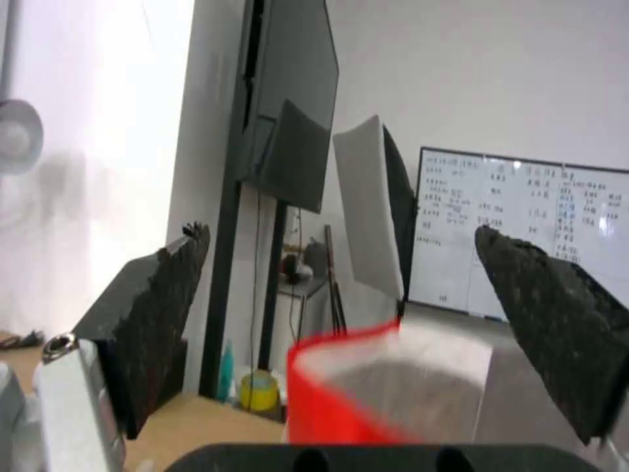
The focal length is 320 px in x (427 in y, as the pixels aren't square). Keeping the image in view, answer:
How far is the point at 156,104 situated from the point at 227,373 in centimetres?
65.6

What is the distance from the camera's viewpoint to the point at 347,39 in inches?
113.93

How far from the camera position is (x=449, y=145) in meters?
2.685

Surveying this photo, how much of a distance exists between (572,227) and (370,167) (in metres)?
1.790

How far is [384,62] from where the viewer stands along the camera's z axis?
110.89 inches

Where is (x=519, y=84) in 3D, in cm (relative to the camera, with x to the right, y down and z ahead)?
(164.9, -92.2, 257.5)

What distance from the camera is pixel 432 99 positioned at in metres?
2.722

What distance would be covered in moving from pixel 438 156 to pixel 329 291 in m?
1.182

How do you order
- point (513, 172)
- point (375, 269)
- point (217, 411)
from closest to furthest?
point (217, 411), point (375, 269), point (513, 172)

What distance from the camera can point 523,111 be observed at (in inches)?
100.90

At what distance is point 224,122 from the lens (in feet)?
3.160

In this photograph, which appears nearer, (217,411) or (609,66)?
(217,411)

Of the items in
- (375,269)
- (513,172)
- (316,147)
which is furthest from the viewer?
(513,172)

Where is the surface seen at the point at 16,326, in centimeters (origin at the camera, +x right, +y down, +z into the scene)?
(-81.3, 18.4, 86.1)

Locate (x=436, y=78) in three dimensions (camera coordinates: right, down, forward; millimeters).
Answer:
(1025, -1008, 2720)

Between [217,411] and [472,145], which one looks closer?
[217,411]

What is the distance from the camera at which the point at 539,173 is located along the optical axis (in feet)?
7.684

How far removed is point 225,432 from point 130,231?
44.5cm

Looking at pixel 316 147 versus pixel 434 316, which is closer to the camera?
pixel 316 147

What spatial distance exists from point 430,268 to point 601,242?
1.179 m

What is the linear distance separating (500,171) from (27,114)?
2.658 meters

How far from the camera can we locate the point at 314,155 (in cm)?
137.3

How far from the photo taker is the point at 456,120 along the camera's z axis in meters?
2.676
